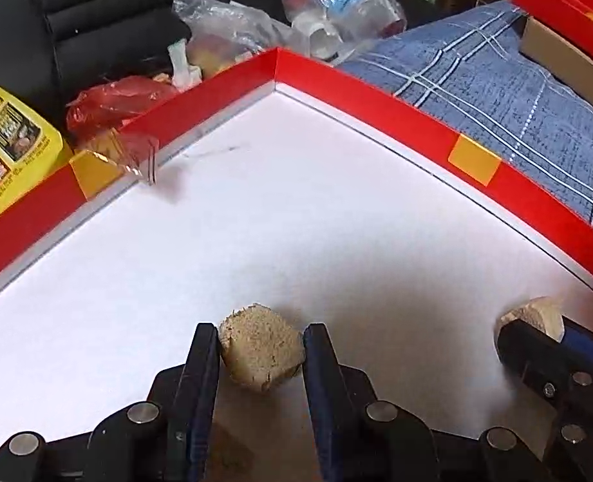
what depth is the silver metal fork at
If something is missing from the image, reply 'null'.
null
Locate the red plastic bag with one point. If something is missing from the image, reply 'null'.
(116, 100)
